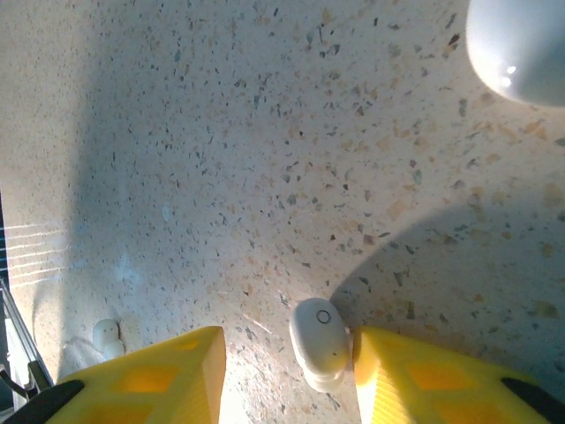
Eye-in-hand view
Identify whichever of the spot at 162,227 and the earbud at 320,339 lies farther from the camera.
the spot at 162,227
Is the spot at 101,381 less than 36 millimeters from the camera? Answer yes or no.
no
i need the depth for the spot at 236,197
I need it in millimetres.
about 130 millimeters
the depth at the spot at 357,109 in millimetres?
about 91 millimeters
Using depth, how far is the spot at 101,381 from the earbud at 320,339 in millimetres?
about 53 millimeters
Checking: how far is the spot at 436,223 from my camera right now in millimetres?
about 81 millimeters
From where this photo was taken, how far away is the spot at 516,187 in millimetres?
about 69 millimeters
